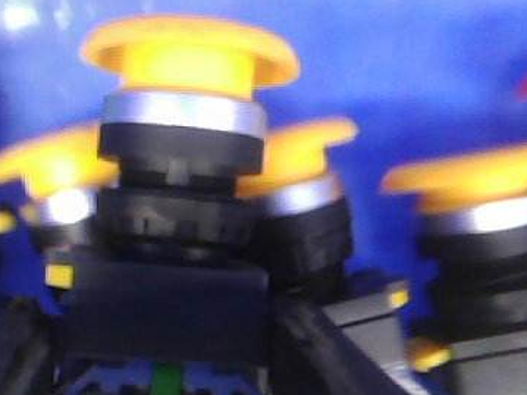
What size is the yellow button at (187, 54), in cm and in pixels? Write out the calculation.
Real span ≈ 4.0 cm
Edge pixels: (83, 46), (298, 64)
Apparent span = √((298 − 83)² + (64 − 46)²) = 216 px
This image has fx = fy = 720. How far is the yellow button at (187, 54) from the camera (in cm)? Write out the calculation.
Distance = focal length × real span ÷ apparent span = 720 × 4.0 ÷ 216 = 13.3 cm
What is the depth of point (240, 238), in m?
0.125
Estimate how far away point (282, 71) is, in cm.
13.6
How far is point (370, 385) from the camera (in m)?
0.090
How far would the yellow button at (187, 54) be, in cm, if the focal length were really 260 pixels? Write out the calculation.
Distance = focal length × real span ÷ apparent span = 260 × 4.0 ÷ 216 = 4.8 cm
